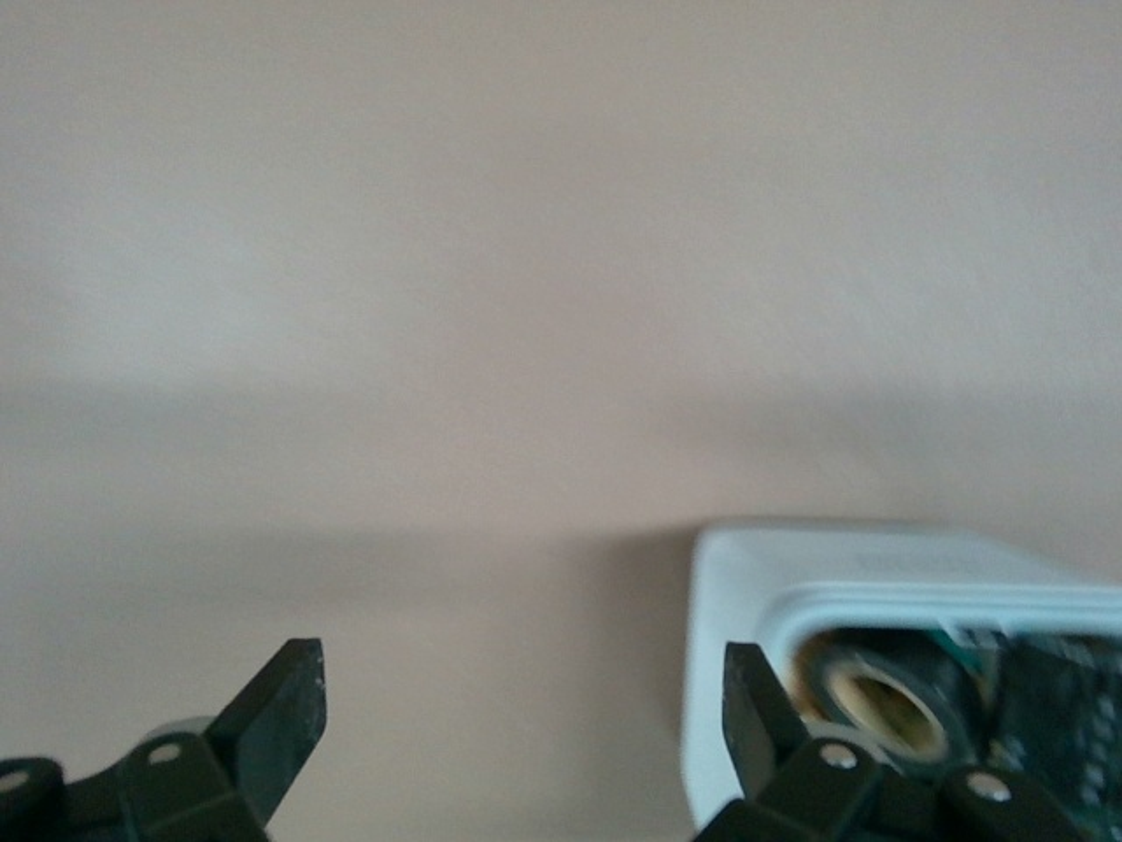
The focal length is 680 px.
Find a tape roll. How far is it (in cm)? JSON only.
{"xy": [889, 685], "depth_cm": 21.9}
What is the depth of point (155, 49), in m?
0.305
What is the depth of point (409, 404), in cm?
32.5
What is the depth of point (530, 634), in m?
0.338
